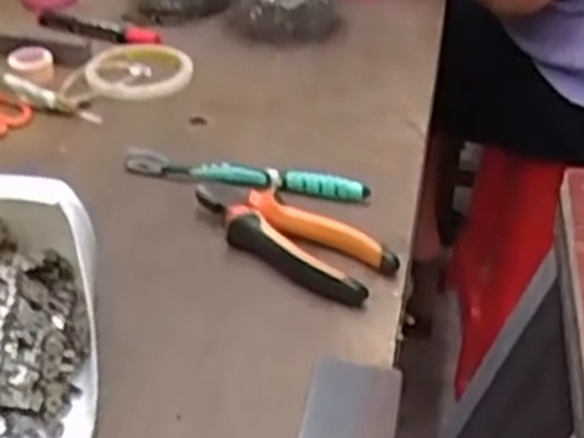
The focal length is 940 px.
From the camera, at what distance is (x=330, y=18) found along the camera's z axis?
0.931 m

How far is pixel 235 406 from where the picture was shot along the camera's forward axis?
20.77 inches

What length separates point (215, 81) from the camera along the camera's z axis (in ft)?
2.686

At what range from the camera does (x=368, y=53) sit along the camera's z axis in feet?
2.888

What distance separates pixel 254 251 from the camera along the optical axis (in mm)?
622

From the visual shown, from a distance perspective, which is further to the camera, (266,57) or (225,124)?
(266,57)

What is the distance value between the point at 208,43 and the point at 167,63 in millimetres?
61

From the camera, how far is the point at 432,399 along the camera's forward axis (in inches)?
58.66

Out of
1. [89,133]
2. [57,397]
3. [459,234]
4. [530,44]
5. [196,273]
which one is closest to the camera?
[57,397]

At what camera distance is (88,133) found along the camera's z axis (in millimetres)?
768

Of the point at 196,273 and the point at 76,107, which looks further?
the point at 76,107

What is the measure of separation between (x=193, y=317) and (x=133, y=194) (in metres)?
0.143

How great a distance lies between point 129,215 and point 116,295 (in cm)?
9.6

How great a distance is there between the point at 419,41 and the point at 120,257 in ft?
1.433

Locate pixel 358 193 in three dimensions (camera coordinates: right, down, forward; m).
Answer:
(0.048, -0.019, 0.683)

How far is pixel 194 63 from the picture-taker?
863 mm

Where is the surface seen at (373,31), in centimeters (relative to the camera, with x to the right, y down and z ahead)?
(8.0, -18.5, 91.9)

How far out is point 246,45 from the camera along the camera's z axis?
2.959ft

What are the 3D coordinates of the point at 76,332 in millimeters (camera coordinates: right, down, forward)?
(-122, 64, 531)

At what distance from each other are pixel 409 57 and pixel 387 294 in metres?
0.364

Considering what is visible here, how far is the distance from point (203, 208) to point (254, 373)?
0.490 ft

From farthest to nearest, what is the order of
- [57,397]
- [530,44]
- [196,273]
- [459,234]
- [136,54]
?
[459,234]
[530,44]
[136,54]
[196,273]
[57,397]

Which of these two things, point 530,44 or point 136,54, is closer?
point 136,54
